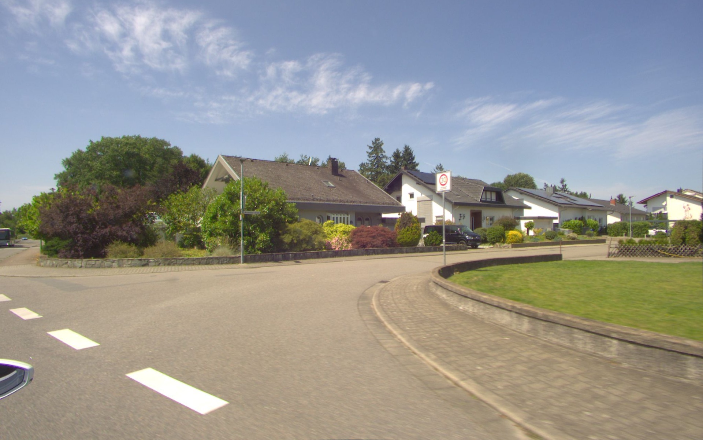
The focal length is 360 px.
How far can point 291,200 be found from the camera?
976 inches

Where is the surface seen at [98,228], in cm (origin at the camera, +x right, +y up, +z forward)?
(-1395, -10, 1976)

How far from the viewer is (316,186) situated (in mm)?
29117

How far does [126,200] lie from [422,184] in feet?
92.9

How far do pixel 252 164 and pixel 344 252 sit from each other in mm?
12647

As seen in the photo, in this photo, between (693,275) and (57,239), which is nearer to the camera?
(693,275)

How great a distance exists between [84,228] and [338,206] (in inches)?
614

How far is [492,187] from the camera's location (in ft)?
138

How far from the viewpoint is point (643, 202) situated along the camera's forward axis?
260ft

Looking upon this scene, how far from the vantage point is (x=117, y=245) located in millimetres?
19202

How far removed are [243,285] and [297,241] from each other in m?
10.5

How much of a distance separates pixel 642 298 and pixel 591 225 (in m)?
52.4

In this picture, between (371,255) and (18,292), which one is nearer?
(18,292)

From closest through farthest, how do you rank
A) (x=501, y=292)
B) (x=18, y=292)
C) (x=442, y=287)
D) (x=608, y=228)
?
(x=442, y=287) → (x=501, y=292) → (x=18, y=292) → (x=608, y=228)

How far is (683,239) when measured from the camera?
59.8ft

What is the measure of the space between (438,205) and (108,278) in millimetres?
32124

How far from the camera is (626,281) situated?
9.45 meters

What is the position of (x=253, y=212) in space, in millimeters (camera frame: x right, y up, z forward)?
(-5000, 720, 18287)

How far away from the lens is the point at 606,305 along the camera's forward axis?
6.80m

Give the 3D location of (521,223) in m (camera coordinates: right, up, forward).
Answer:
(21.08, 0.37, 44.72)

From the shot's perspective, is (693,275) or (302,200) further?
(302,200)

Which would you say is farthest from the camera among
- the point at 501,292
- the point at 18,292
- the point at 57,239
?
the point at 57,239

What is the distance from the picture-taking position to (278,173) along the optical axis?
95.7ft
